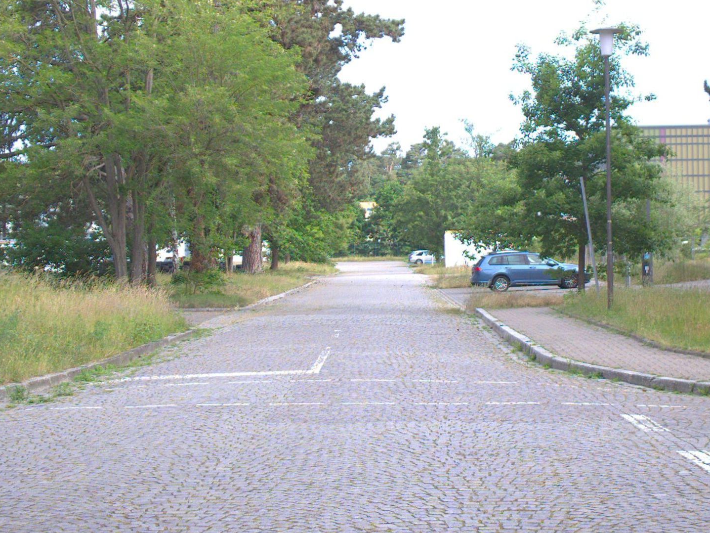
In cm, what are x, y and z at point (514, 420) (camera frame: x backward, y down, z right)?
(-1471, 132, 138)

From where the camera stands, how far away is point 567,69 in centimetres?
4344

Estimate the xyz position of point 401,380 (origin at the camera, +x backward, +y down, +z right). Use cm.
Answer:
(-1926, 129, 53)

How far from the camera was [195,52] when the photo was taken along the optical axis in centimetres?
4737

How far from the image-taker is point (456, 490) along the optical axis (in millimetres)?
10426

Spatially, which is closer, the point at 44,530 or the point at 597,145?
the point at 44,530

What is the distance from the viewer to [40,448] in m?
12.9

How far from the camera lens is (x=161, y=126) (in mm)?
46280

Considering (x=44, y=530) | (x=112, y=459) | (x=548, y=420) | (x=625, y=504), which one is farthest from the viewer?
(x=548, y=420)

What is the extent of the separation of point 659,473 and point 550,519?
2117 mm

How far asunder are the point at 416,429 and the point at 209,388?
4.94m

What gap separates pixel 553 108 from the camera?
44.0 metres

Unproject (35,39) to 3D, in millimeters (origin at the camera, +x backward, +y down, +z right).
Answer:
(-53000, -7064, -10020)

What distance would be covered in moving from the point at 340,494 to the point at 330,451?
2.08 metres

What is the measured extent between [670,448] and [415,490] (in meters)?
2.86

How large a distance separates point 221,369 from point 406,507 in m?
12.2

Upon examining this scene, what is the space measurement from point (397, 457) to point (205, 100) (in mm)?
32480

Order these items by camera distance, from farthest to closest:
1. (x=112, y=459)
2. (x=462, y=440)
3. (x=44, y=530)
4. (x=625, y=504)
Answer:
1. (x=462, y=440)
2. (x=112, y=459)
3. (x=625, y=504)
4. (x=44, y=530)

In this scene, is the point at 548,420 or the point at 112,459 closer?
the point at 112,459

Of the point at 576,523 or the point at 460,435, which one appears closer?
the point at 576,523

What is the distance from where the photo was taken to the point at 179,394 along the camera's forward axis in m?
17.7

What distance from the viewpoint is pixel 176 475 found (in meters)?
11.1

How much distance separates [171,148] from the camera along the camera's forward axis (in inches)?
1784
